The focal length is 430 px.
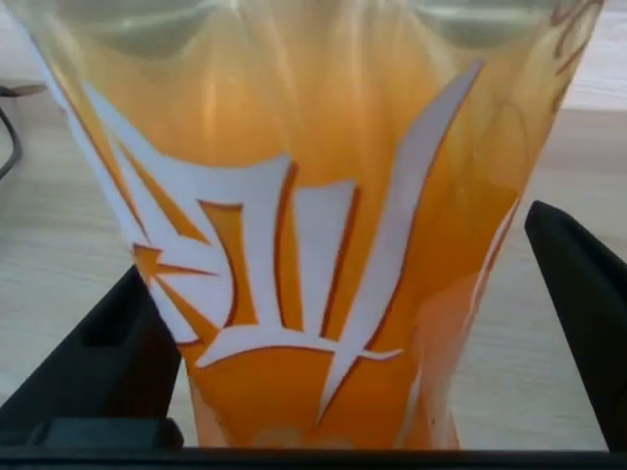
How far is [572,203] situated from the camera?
271 millimetres

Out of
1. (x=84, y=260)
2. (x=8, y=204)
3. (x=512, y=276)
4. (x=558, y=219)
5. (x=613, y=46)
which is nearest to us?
(x=558, y=219)

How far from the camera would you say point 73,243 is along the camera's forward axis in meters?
0.262

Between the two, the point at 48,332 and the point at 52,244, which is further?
the point at 52,244

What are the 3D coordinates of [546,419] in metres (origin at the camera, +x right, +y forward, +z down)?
(0.088, 0.153, 0.069)

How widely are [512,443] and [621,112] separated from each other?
0.375 meters

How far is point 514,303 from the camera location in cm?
20.1

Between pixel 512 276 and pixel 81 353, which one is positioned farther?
pixel 512 276

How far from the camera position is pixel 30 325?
209 mm

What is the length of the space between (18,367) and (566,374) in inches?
9.08

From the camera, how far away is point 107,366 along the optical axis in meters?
0.073

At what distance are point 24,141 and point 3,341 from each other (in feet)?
0.883

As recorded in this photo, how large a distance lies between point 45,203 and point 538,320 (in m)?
0.315

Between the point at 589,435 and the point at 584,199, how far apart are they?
0.180m

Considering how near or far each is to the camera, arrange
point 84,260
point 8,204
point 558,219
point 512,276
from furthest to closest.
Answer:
point 8,204
point 84,260
point 512,276
point 558,219

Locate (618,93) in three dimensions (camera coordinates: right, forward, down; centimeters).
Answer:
(28.4, 37.5, -13.2)

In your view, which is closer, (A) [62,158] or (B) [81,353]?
(B) [81,353]

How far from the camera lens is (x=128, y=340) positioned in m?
0.079

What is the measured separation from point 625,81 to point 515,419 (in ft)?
1.198

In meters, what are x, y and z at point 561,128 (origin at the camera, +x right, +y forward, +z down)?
(0.221, 0.364, -0.095)

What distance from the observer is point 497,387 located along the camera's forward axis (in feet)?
0.544

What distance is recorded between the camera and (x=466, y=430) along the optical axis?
15.3 cm

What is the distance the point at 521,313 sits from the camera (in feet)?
0.641
